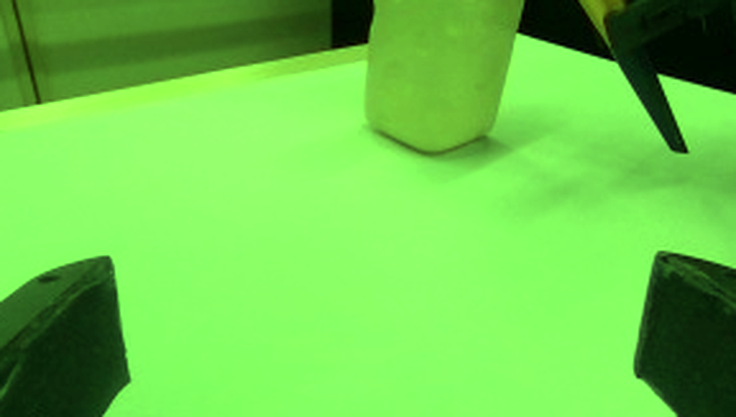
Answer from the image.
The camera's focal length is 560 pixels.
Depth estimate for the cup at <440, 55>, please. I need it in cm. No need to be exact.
36 centimeters
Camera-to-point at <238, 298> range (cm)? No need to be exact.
25 centimeters
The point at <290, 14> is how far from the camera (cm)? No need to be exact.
177 centimeters
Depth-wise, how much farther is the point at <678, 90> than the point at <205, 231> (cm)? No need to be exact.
28 centimeters
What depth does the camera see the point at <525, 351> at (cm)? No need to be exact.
24 centimeters
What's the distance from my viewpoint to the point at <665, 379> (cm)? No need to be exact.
9 centimeters
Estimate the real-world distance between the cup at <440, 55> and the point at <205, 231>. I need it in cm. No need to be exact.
19 centimeters
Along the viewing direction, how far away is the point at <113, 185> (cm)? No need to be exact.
33 centimeters
